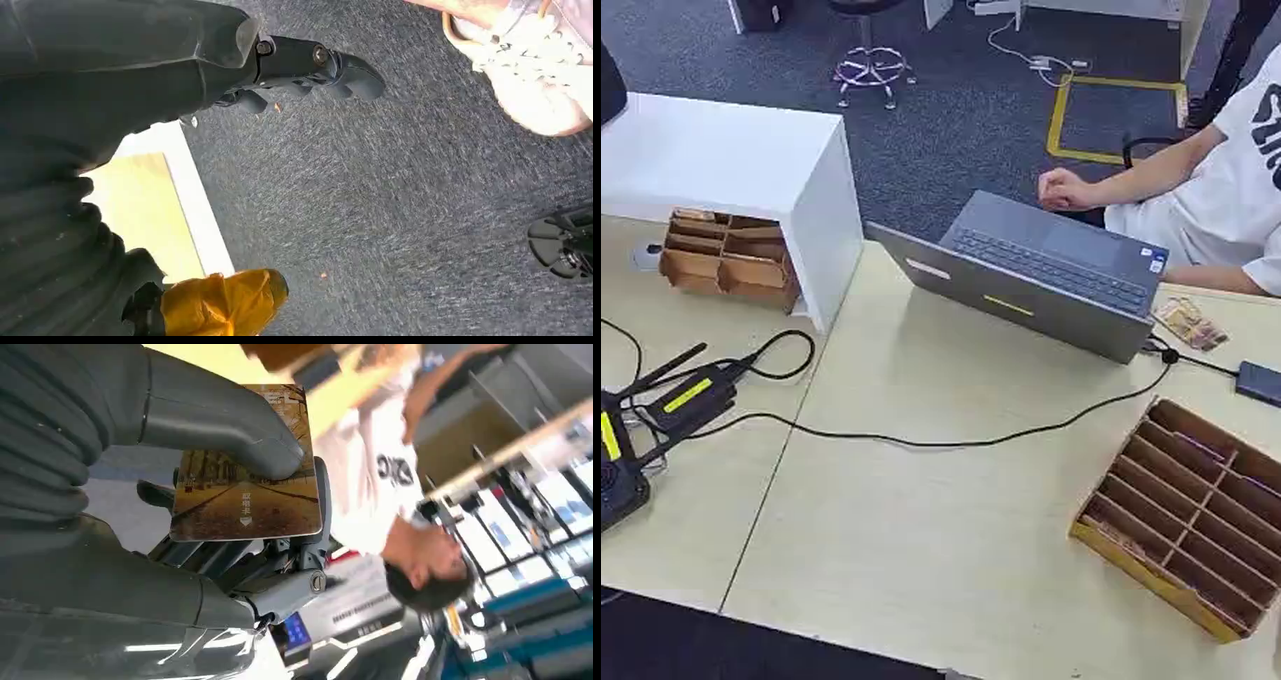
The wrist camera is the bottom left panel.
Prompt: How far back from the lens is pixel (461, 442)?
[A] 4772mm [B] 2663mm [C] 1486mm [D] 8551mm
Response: [B]

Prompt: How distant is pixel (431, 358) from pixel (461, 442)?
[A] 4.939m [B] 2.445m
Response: [B]

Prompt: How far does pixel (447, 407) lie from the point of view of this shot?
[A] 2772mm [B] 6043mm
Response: [A]

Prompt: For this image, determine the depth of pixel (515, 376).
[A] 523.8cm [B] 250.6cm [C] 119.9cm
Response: [B]

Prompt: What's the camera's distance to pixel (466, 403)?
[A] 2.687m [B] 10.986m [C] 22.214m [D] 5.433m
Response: [A]

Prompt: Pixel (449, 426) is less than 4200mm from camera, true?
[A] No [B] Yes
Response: [B]

